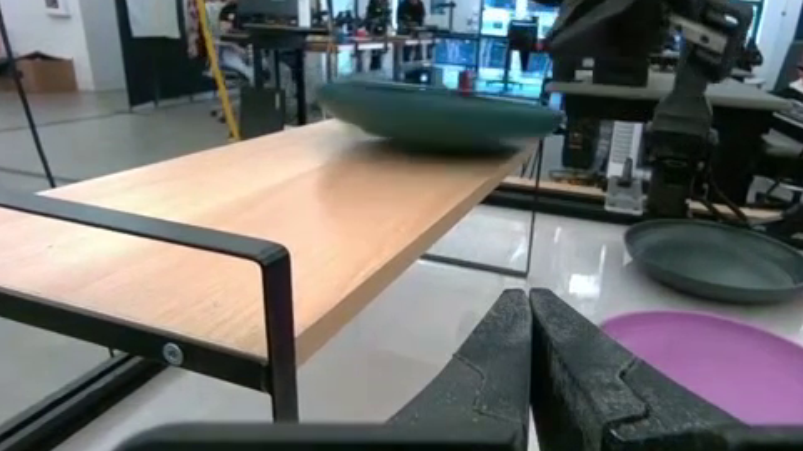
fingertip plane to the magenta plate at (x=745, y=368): 0.246 meters.
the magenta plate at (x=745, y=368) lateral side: Right.
